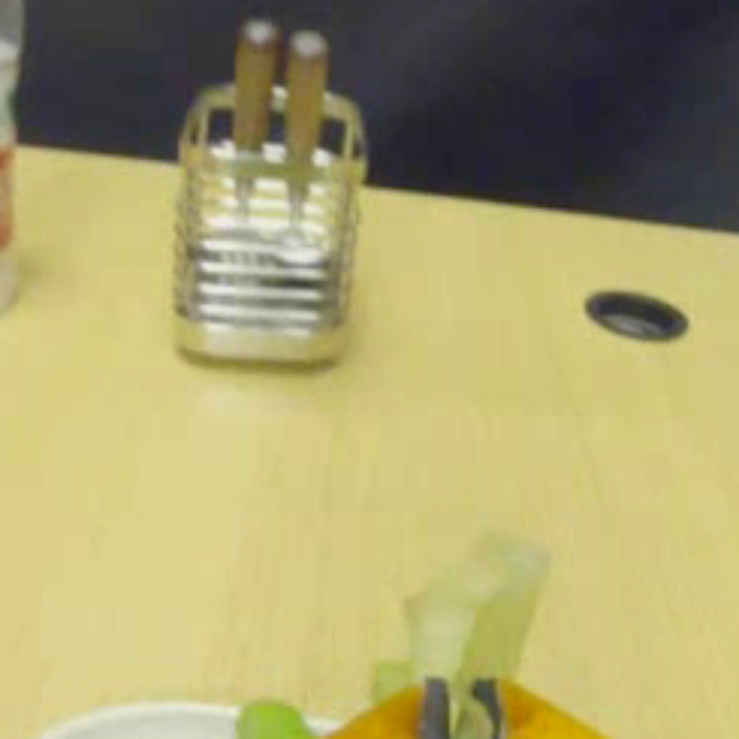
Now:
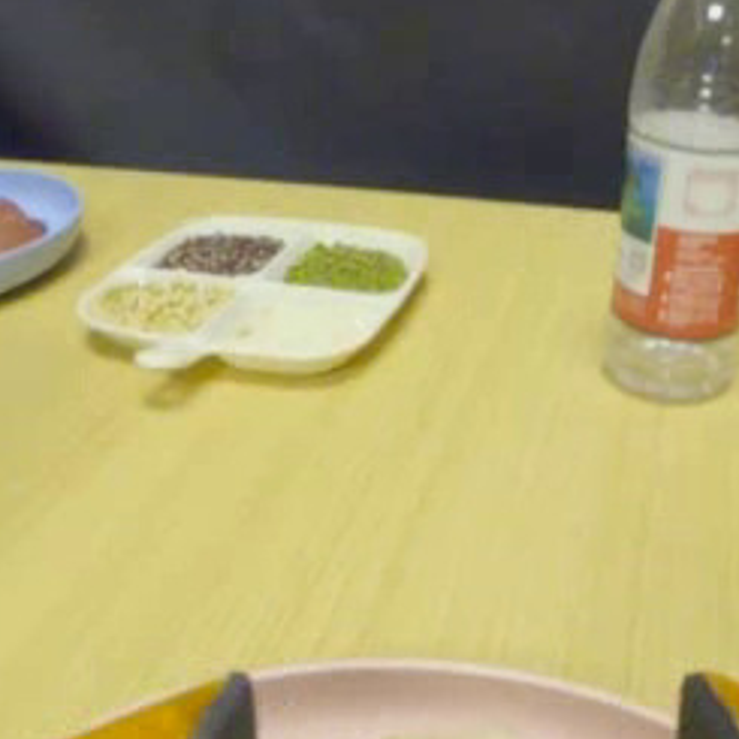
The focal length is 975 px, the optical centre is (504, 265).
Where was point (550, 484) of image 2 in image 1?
out of view
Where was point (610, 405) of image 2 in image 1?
out of view
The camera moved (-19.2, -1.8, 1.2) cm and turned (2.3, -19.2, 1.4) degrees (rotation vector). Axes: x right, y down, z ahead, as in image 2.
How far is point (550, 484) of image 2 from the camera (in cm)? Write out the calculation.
Match in image 1: out of view, so can't triangulate
Depth by eye ≈ 36.3 cm
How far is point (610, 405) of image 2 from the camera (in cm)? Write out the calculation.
Match in image 1: out of view, so can't triangulate
Depth by eye ≈ 42.3 cm
